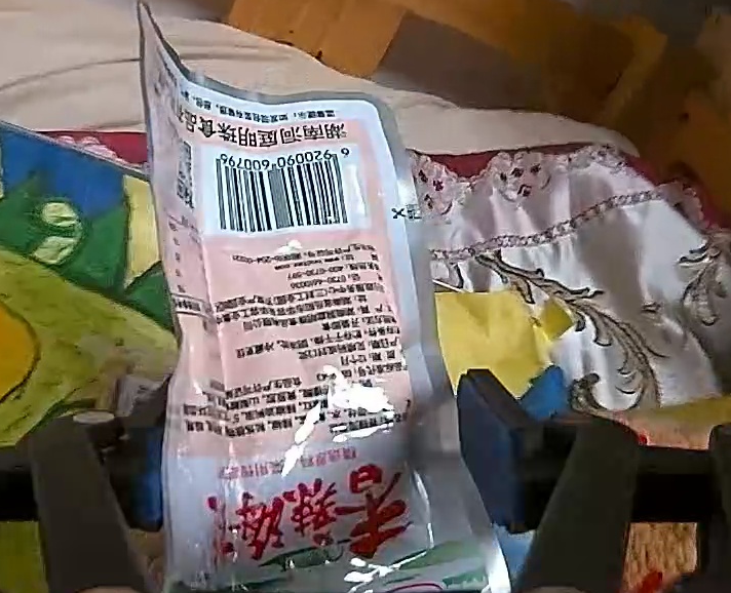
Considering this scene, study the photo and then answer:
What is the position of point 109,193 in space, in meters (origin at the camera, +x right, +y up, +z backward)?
(-0.130, 0.051, -0.369)

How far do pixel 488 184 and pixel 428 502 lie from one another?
14.37 inches

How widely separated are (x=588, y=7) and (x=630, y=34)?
5.4cm

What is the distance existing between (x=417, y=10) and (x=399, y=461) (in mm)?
445

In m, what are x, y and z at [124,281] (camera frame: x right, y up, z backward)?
(-0.116, 0.006, -0.356)

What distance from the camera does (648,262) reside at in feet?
1.40

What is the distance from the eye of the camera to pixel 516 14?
1.786 feet

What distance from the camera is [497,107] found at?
1.950 ft

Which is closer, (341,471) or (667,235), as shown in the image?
(341,471)

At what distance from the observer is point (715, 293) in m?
0.42

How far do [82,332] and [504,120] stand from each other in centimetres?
33.4

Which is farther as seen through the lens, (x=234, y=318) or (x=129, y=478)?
(x=234, y=318)

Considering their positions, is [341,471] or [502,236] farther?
[502,236]

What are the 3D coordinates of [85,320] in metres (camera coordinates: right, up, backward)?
(-0.128, -0.013, -0.334)

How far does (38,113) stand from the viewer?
1.243ft

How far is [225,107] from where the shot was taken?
170 mm

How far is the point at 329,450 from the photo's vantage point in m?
0.14

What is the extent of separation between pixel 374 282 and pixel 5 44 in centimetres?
33.3

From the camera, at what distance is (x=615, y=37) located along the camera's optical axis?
58.0 cm

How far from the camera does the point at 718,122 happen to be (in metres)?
0.57

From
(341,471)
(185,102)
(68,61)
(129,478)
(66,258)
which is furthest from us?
(68,61)

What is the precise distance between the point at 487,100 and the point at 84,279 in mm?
366

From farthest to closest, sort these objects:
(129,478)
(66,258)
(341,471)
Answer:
(66,258), (341,471), (129,478)
